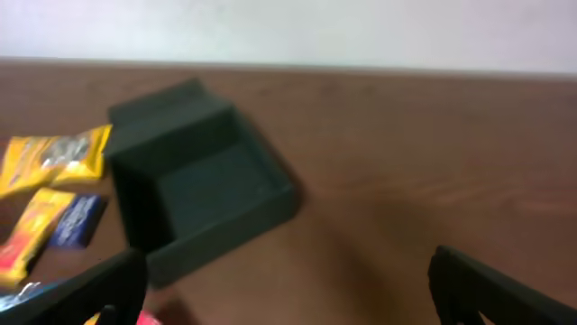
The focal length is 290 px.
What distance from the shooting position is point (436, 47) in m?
0.61

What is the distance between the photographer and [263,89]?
0.62m

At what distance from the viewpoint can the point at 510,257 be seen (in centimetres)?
36.7

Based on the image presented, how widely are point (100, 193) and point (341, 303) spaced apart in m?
0.39

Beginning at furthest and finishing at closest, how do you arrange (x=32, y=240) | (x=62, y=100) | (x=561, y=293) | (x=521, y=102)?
(x=62, y=100)
(x=521, y=102)
(x=32, y=240)
(x=561, y=293)

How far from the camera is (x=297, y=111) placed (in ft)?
1.87

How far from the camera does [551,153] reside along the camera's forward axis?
478 mm

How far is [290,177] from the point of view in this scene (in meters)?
0.47

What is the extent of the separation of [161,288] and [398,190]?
1.160 ft

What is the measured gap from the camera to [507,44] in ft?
1.92

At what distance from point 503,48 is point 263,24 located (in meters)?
0.50

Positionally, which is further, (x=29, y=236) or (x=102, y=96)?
(x=102, y=96)

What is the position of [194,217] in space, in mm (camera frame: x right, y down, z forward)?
(-132, 81, 423)

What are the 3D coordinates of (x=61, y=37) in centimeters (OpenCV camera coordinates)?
(-55.2, -30.4, 71.3)

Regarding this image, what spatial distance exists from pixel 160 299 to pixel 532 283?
44.8 cm

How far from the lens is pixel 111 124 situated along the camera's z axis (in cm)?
56.1

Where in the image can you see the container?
(204, 198)

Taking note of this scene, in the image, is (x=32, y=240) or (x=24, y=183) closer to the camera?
(x=32, y=240)
